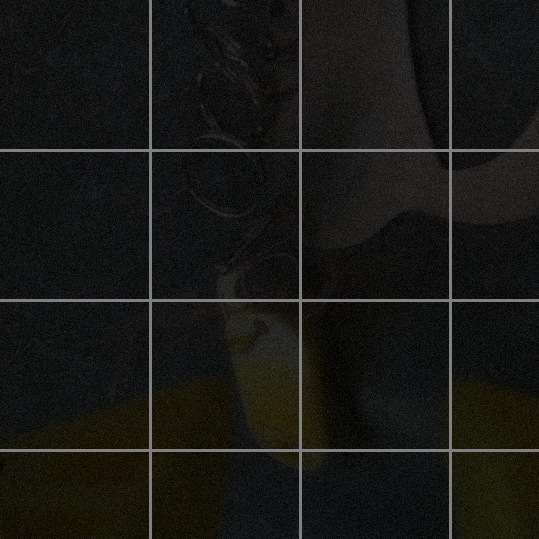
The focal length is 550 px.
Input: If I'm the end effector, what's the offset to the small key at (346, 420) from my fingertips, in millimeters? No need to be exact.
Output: right 2 / down 27 / forward 21
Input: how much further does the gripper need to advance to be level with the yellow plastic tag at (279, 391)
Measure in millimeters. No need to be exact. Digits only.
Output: 21
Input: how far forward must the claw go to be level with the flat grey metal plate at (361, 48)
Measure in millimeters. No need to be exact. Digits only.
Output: 53
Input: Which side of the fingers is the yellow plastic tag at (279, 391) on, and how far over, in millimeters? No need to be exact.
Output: left 13
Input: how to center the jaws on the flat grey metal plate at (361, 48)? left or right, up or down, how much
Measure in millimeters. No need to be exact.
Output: right 5 / up 49
